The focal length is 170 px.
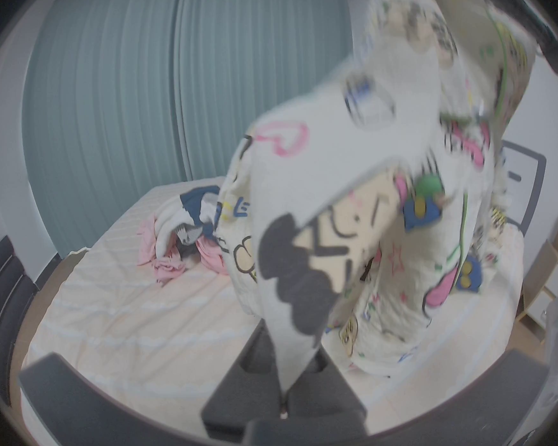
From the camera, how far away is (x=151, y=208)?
0.687 m

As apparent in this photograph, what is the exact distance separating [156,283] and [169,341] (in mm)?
144

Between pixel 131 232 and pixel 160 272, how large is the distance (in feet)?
1.211

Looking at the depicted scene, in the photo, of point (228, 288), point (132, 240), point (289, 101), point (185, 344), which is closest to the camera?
point (185, 344)

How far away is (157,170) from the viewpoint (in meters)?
1.083

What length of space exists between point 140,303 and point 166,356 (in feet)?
0.433

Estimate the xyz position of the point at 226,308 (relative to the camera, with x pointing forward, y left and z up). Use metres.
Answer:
(0.256, 0.091, -0.146)

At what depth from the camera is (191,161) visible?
1.165m

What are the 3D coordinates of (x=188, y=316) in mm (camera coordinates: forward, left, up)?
(237, 153, -157)

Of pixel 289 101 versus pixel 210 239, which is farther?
pixel 289 101

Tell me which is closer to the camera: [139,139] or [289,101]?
[139,139]

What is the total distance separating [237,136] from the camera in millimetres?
1248

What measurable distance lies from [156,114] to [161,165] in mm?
386

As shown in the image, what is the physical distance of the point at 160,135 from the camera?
983mm

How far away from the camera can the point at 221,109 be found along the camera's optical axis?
3.596 feet

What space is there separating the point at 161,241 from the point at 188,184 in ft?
2.789

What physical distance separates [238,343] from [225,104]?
1453mm

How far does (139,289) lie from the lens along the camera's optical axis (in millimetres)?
275

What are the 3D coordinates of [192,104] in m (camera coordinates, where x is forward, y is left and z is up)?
(0.988, 0.648, 0.886)

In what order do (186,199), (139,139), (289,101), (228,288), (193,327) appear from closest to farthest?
1. (193,327)
2. (228,288)
3. (186,199)
4. (139,139)
5. (289,101)

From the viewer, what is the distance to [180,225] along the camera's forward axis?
0.308m

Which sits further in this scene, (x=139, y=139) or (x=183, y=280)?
(x=139, y=139)

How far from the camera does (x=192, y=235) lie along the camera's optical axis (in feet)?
1.017
